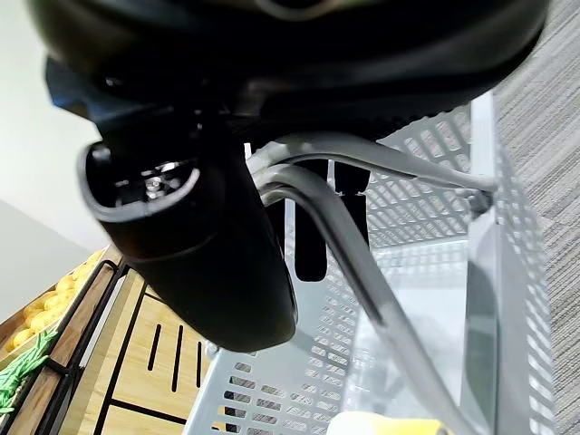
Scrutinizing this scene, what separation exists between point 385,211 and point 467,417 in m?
0.263

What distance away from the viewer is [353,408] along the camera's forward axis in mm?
324

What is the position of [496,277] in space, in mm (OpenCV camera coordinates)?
(114, 29, 151)

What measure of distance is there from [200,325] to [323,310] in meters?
0.282

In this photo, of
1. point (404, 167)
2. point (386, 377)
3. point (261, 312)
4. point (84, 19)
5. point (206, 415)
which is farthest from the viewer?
point (386, 377)

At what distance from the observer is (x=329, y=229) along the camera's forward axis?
81mm

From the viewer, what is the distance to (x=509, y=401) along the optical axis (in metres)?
0.140

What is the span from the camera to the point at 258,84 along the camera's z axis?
53 millimetres

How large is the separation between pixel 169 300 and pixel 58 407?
2.440 ft

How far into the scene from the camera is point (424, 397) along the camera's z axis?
105mm

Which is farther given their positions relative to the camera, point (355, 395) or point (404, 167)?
point (355, 395)

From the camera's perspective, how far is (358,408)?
32.1 cm

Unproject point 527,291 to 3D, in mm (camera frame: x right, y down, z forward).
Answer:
(170, 47, 193)

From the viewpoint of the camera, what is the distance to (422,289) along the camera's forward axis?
34.1cm

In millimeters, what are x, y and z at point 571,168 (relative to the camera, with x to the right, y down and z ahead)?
(717, -145, 683)

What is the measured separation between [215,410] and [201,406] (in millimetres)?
14

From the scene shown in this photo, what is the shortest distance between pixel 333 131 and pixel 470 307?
0.436 ft

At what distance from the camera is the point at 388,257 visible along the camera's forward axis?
0.397 metres

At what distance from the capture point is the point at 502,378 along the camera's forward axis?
13.7 centimetres

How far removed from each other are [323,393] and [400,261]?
19.6cm

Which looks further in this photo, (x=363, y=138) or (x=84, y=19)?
(x=363, y=138)

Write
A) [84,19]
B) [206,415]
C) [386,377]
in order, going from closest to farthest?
[84,19] → [206,415] → [386,377]
